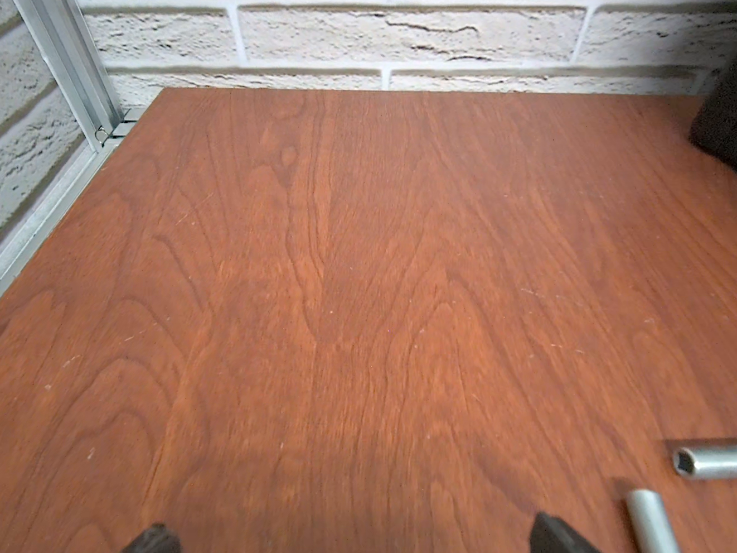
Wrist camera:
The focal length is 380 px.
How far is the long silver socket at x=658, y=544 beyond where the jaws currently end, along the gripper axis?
0.9 inches
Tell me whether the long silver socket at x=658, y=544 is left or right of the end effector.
right
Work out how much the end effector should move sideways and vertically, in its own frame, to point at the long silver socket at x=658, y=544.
4.3 inches right, then 1.7 inches down
